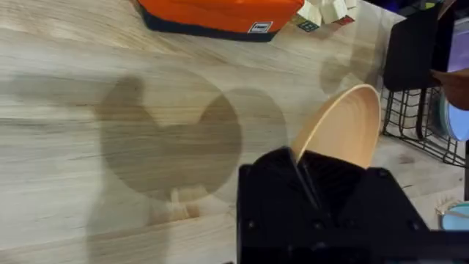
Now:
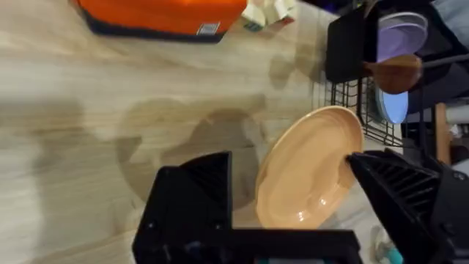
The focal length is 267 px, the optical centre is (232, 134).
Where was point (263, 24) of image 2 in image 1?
[319, 24]
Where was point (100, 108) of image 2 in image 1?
[149, 101]
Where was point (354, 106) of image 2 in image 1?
[413, 117]
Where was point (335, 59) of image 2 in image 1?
[396, 65]
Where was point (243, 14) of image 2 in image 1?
[298, 13]
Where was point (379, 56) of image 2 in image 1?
[451, 64]
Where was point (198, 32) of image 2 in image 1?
[249, 30]
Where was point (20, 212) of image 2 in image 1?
[71, 193]
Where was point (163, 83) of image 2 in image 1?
[210, 80]
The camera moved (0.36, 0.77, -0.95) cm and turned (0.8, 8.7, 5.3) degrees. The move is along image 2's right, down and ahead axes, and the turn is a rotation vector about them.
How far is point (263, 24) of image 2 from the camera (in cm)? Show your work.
In image 1: (319, 24)
Lens distortion: small
Without the rotation = (319, 24) rotated by (-0.8, -8.7, -5.3) degrees = (266, 27)
Disparity in x = 266 - 263 = 3 px, too small to triangulate
Depth ≈ 49.3 cm
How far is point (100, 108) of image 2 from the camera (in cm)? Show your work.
In image 1: (149, 101)
Lens distortion: small
Without the rotation = (149, 101) rotated by (-0.8, -8.7, -5.3) degrees = (99, 113)
Disparity in y = 113 - 108 = 5 px, too small to triangulate
Depth ≈ 34.4 cm
